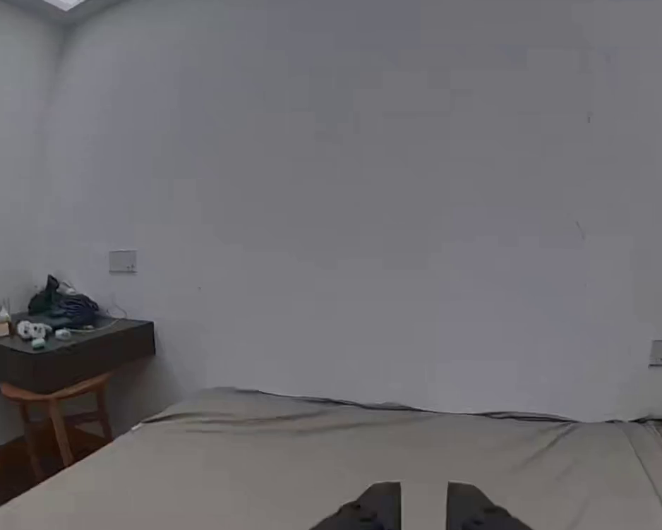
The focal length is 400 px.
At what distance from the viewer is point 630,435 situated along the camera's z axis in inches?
36.65

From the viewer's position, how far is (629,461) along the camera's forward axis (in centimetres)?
78.6

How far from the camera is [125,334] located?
1.466 metres

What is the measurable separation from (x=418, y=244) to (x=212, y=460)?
89.3 cm

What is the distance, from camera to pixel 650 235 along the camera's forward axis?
40.69 inches

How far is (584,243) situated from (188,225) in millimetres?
1439

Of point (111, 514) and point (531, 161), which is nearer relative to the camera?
point (111, 514)

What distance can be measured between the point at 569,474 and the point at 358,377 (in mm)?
769

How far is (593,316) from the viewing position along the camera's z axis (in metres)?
1.104

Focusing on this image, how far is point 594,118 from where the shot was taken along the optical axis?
1.086 meters

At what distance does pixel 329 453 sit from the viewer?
1.005m

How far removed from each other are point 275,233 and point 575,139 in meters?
1.074

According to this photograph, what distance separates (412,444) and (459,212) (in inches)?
29.07

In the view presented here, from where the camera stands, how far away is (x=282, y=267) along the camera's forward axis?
1430mm

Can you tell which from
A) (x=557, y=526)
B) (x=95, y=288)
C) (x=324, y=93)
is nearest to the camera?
(x=557, y=526)

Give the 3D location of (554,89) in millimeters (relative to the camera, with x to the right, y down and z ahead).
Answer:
(705, -620, 1126)

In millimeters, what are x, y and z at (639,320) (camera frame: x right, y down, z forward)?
(1015, 162, 1050)

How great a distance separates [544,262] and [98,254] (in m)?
1.866

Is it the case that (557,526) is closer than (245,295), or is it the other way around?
(557,526)

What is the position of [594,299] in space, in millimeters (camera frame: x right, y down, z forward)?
(848, 96, 1102)

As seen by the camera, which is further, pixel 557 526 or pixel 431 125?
pixel 431 125

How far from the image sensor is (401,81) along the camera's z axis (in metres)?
1.286

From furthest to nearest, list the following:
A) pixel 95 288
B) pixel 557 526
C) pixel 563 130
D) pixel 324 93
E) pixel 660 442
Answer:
pixel 95 288 → pixel 324 93 → pixel 563 130 → pixel 660 442 → pixel 557 526
